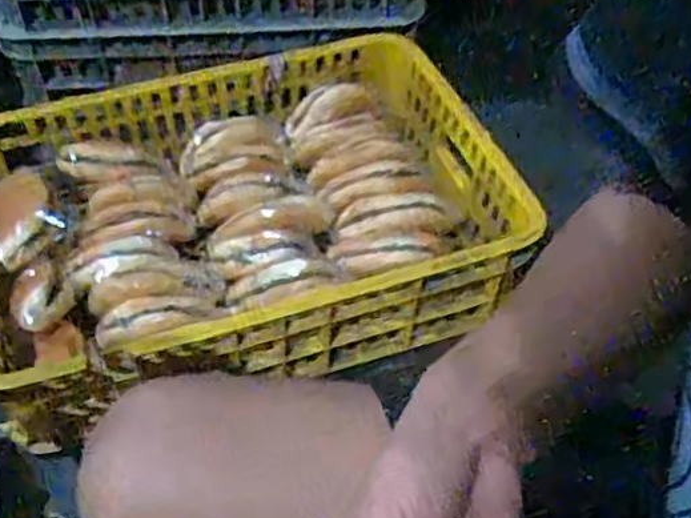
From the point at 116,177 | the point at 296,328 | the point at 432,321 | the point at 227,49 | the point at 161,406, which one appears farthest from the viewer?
the point at 227,49

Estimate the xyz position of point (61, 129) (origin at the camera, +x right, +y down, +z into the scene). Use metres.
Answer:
(-0.379, -0.165, 1.021)

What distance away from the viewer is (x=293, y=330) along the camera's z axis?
0.79 meters

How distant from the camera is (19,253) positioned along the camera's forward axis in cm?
87.8

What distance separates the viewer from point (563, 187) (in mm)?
893

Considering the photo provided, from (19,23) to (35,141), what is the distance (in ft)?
0.72

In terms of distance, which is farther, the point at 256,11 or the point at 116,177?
the point at 256,11

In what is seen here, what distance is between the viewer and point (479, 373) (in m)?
0.32

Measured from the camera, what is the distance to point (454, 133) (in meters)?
1.02

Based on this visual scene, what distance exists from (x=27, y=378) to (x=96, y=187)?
1.114 ft

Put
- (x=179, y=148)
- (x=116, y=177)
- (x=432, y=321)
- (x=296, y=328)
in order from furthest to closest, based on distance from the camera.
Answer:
(x=179, y=148)
(x=116, y=177)
(x=432, y=321)
(x=296, y=328)

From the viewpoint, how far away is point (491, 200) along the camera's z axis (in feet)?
3.03

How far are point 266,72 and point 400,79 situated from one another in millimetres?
185

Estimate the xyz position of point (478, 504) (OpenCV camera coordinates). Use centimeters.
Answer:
(5.0, 9.4, 27.8)

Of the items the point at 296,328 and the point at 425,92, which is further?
the point at 425,92

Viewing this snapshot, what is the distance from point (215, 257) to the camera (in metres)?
0.90

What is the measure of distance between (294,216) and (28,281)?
32.8 cm

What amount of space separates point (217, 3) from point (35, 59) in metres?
0.29

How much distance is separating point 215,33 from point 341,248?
0.45 m

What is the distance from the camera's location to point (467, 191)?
98.3cm

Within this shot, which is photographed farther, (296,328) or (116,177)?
(116,177)

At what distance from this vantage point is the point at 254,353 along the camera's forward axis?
798 millimetres

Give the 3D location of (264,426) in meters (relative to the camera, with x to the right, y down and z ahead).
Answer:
(-0.045, 0.093, 0.401)
